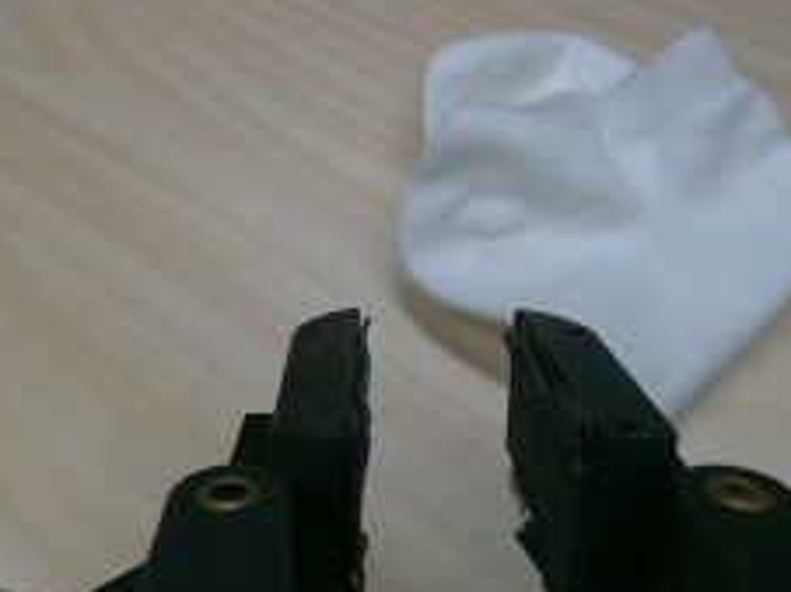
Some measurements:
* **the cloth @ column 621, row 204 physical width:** 10.1 cm
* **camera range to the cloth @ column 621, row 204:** 16.7 cm
